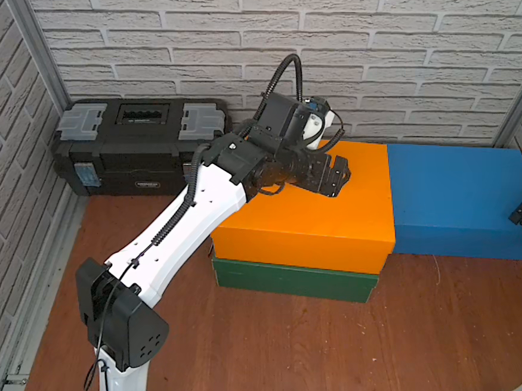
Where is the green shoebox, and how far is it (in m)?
(237, 274), 0.896 m
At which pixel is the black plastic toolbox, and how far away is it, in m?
(99, 146), 0.990 m
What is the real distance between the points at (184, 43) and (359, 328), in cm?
75.6
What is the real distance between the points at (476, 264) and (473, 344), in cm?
19.6
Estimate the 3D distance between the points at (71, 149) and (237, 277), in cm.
48.5
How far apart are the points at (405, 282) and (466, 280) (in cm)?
13.7
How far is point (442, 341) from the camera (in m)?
0.889
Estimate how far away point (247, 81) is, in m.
1.108
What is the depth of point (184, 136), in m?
1.014
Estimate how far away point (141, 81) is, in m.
1.105
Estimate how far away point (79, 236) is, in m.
1.052
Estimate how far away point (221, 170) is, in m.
0.540
